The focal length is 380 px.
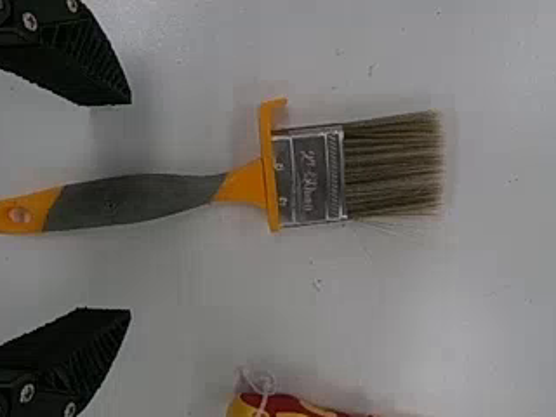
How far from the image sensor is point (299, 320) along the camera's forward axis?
22.2cm

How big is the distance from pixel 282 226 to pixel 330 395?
12.1cm

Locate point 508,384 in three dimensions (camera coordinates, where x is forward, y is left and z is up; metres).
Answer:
(0.251, -0.152, -0.117)

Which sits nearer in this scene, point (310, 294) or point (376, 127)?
point (376, 127)

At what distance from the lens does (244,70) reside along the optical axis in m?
0.184

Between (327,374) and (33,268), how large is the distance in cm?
18.0

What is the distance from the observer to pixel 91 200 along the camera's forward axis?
0.177 m

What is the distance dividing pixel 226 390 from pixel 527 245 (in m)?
0.200

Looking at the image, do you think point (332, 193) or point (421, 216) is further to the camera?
point (421, 216)

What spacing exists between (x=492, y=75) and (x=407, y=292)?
128 millimetres

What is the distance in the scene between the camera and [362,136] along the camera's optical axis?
0.184m

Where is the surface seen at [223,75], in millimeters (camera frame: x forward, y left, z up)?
(184, 27, 65)

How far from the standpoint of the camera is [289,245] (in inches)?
8.24

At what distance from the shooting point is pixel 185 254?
20.4cm

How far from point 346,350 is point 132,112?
18.2 centimetres

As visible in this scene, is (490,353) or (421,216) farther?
(490,353)

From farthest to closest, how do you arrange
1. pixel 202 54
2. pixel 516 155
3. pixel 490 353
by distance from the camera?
pixel 490 353, pixel 516 155, pixel 202 54

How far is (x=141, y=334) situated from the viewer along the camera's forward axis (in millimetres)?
213

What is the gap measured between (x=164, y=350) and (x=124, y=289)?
0.044 metres

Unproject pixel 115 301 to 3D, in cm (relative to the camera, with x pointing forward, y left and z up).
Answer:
(20.6, 9.0, -5.2)

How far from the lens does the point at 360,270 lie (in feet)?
0.715

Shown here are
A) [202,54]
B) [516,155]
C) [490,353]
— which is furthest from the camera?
[490,353]

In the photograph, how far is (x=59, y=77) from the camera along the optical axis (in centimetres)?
13.8
